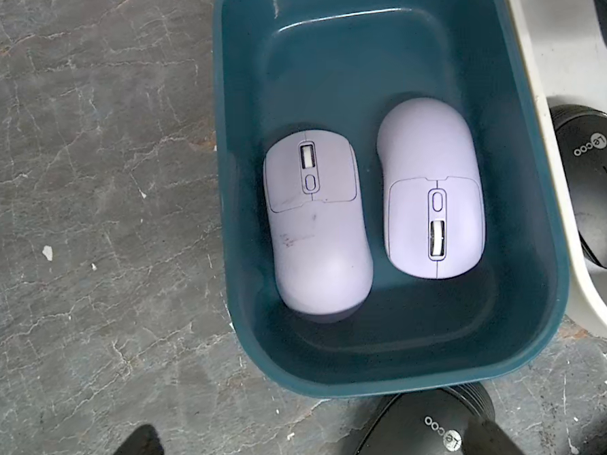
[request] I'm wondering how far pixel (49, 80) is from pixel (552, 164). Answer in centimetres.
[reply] 34.1 centimetres
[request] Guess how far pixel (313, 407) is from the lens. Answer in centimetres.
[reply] 27.6 centimetres
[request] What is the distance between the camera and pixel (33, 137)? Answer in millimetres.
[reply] 330 millimetres
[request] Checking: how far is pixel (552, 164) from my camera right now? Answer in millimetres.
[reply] 224 millimetres
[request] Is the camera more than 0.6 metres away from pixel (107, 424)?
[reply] no
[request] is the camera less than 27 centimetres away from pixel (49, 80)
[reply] no
